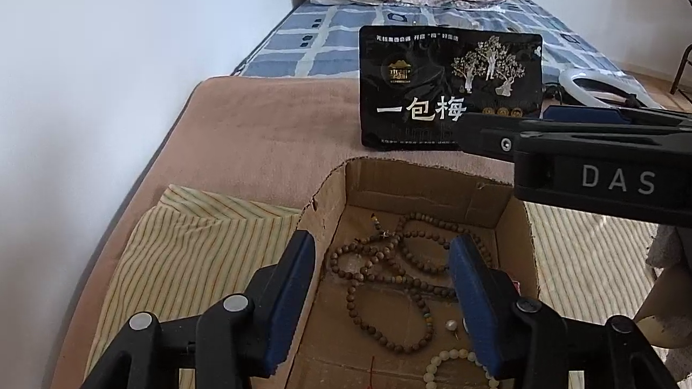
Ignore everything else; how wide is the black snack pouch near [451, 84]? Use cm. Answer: About 15.1 cm across.
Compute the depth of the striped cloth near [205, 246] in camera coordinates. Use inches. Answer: About 11.0 in from the camera.
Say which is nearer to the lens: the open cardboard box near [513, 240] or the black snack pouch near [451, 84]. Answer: Pretty sure it's the open cardboard box.
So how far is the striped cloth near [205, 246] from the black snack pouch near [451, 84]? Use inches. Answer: Roughly 12.9 in in a straight line.
